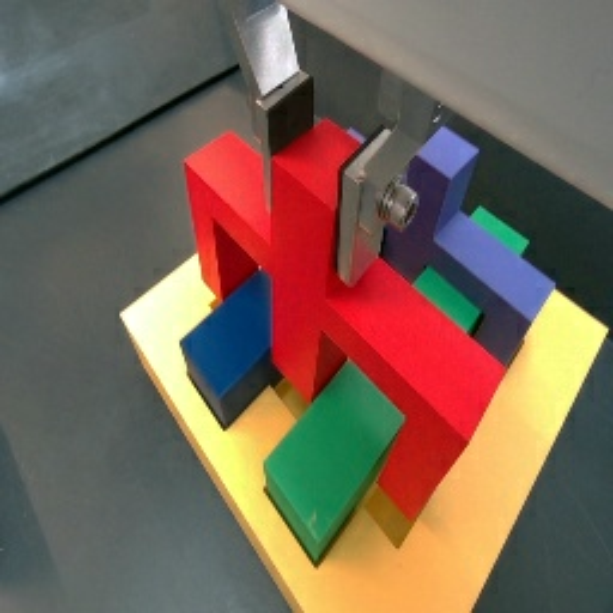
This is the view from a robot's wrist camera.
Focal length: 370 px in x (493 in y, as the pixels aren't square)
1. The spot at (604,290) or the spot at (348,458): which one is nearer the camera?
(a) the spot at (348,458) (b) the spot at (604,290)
(a)
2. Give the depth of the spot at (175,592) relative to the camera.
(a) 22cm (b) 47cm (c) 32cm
(a)
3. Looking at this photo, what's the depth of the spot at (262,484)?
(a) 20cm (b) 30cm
(a)
